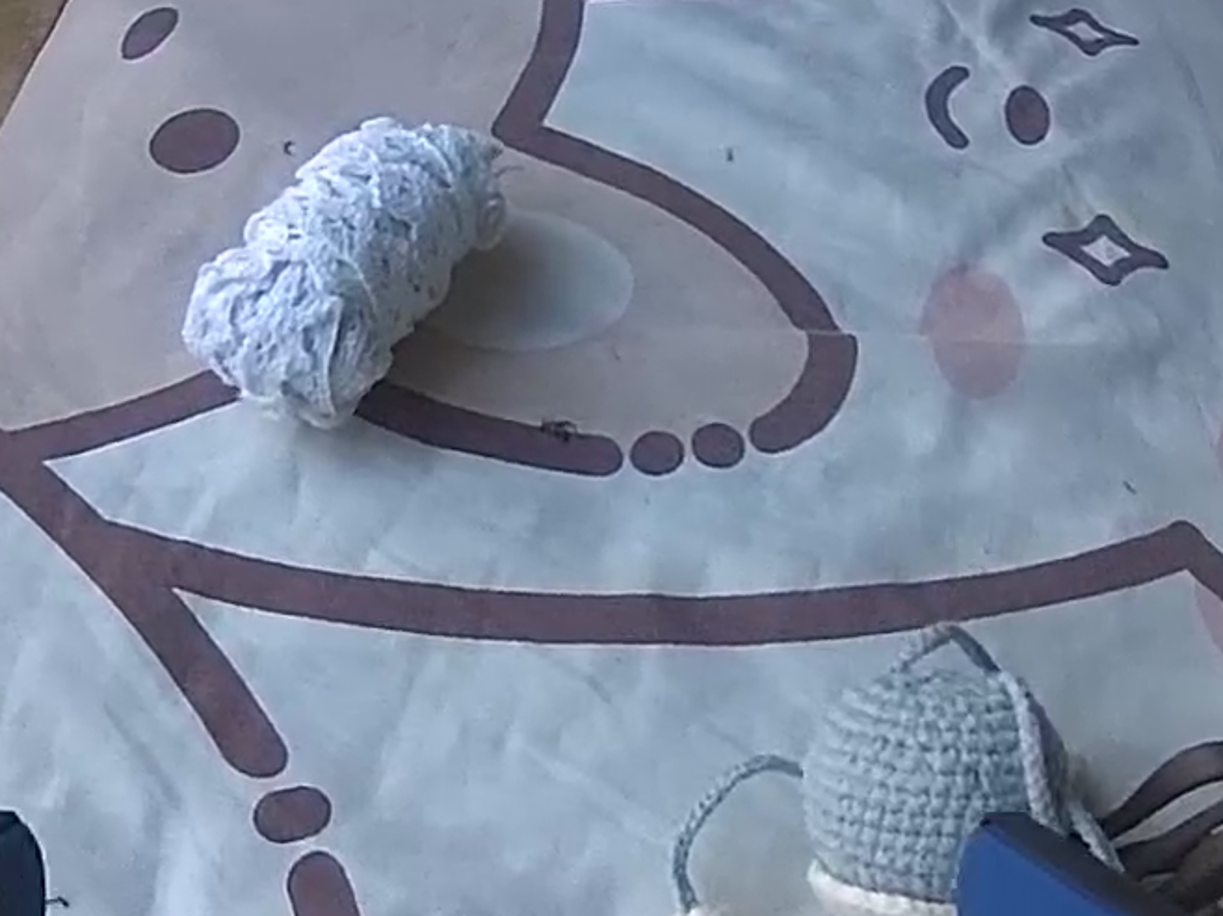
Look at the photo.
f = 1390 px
Taking error as where the robot ended minus where it should be, in image x increasing rightward: if it should be at the pale blue yarn ball but ended at the grey-blue crochet toy, is the error positive or negative?
positive
Between the grey-blue crochet toy and the pale blue yarn ball, which would max() with key set to pixel x return, the pale blue yarn ball or the grey-blue crochet toy?
the grey-blue crochet toy
If pixel rows were numbered from the bottom of the photo upward, which of the pale blue yarn ball or the grey-blue crochet toy would sit on a higher-numbered row?
the pale blue yarn ball
